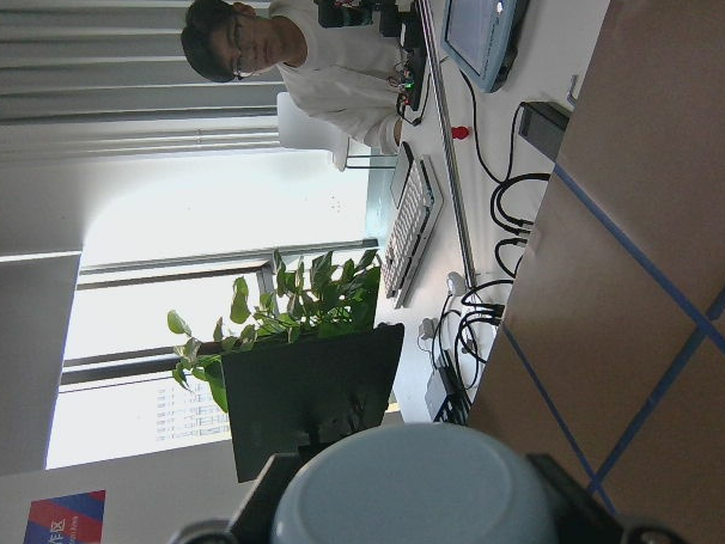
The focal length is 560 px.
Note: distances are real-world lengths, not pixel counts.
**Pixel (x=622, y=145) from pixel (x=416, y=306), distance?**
~84.4 cm

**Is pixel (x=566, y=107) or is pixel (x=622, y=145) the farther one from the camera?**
Pixel (x=566, y=107)

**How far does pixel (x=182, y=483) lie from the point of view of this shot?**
~246.0 cm

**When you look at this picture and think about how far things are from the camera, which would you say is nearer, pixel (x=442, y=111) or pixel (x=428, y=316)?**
Pixel (x=442, y=111)

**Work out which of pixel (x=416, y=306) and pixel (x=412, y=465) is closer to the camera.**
Pixel (x=412, y=465)

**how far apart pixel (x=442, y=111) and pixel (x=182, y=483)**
~216.6 cm

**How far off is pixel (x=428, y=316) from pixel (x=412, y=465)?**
~112.1 cm

